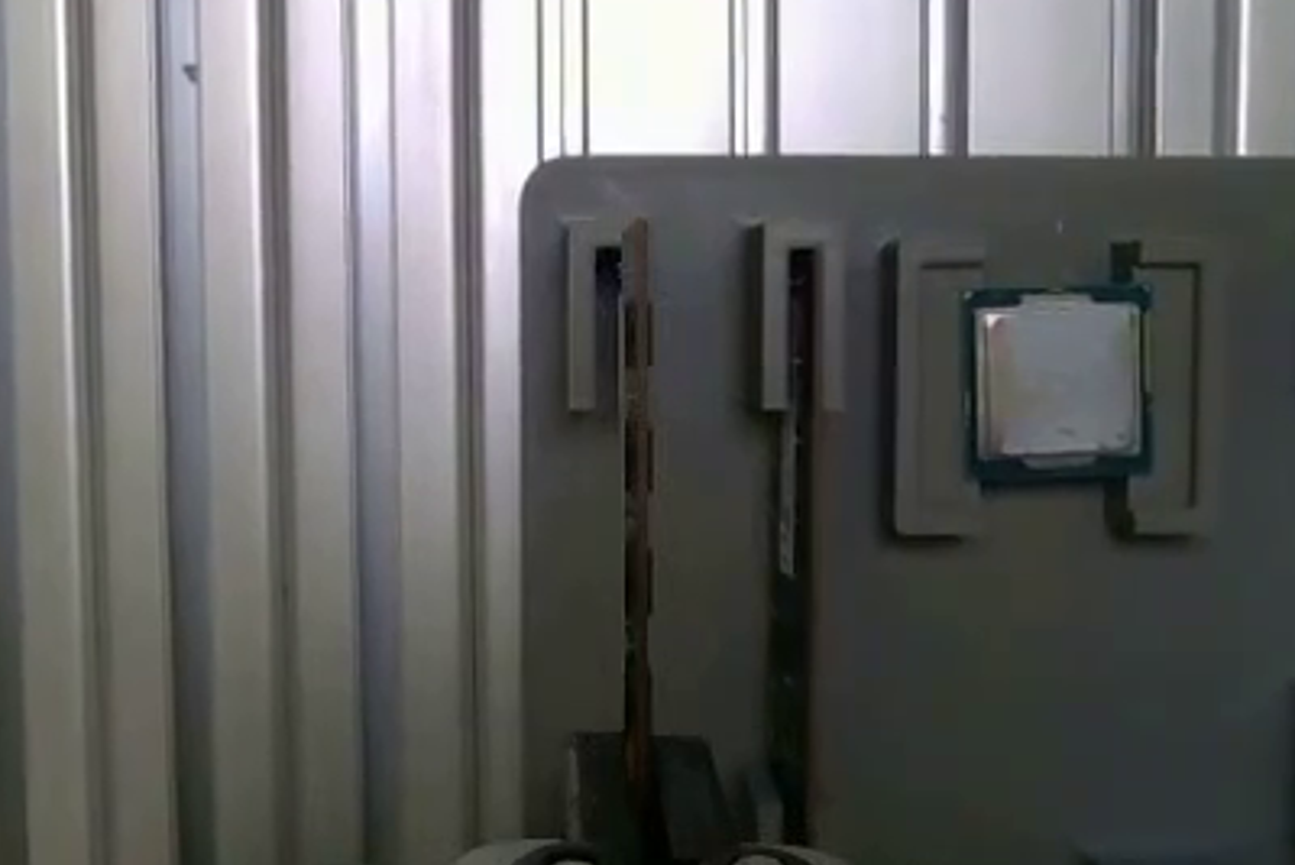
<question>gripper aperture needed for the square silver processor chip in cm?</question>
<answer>3.3cm</answer>
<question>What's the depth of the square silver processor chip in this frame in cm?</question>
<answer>24.6cm</answer>
